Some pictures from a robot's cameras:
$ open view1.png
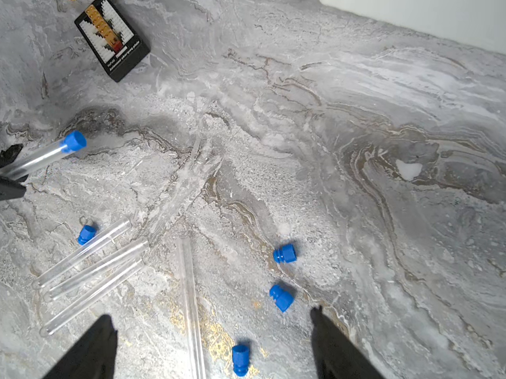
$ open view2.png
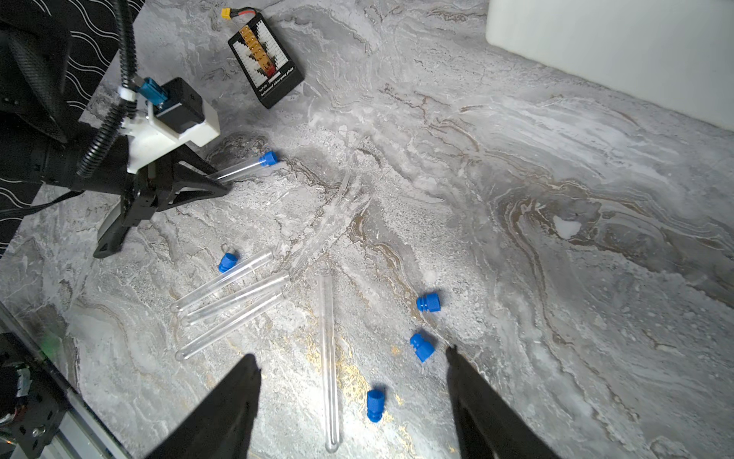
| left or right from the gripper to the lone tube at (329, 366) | left |
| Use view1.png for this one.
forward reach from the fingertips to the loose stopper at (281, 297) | 11.1 cm |
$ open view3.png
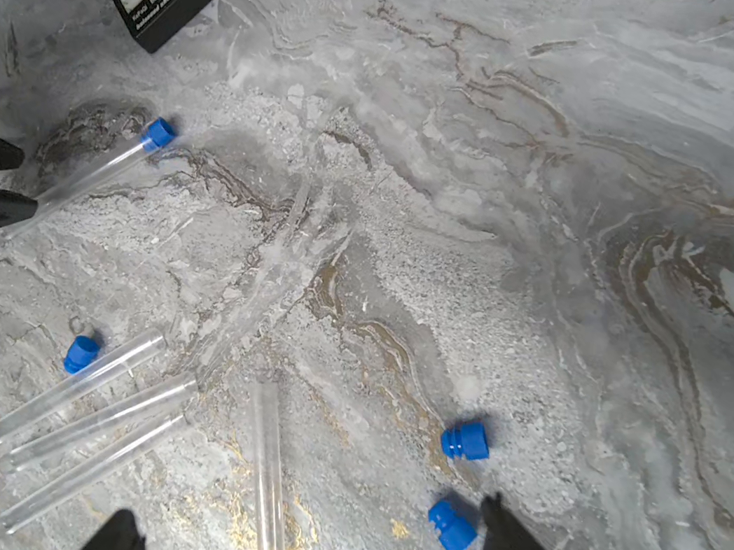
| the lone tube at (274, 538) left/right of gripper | left |
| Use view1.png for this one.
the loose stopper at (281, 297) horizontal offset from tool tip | 5.8 cm to the right |
